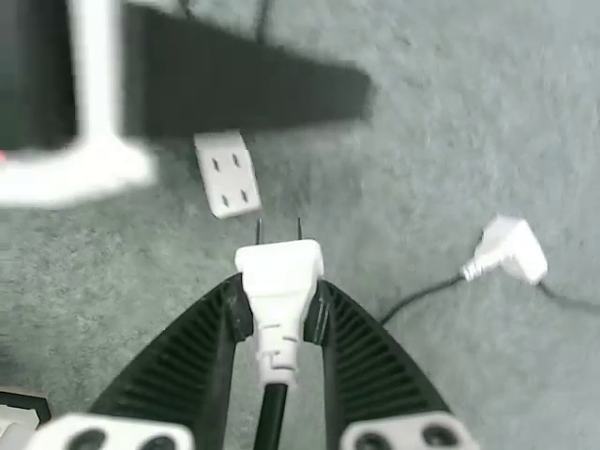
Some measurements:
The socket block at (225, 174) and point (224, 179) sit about 3 millimeters from each other.
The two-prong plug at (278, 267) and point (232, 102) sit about 57 millimeters from each other.
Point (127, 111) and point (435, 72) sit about 272 millimeters from each other.
